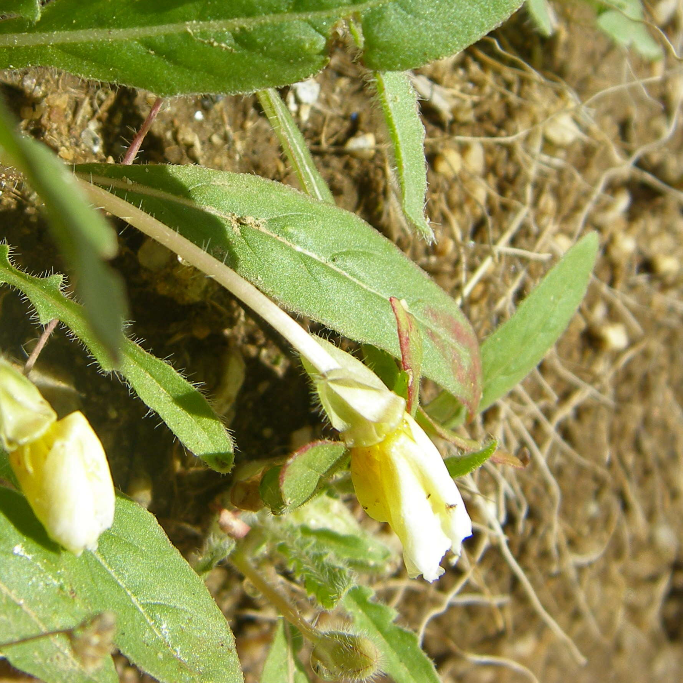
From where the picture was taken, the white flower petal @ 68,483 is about 9.0 centimetres away.
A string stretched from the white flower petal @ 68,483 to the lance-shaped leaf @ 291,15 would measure 5.1 centimetres.
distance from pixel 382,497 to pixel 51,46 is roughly 5.8 centimetres
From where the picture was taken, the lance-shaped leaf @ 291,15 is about 10.5 centimetres away.
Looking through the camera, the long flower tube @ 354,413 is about 10.1 centimetres away.
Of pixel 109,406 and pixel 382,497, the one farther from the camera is pixel 109,406.
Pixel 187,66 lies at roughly 10.7 centimetres from the camera.
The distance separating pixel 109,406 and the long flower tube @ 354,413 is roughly 4.4 centimetres.
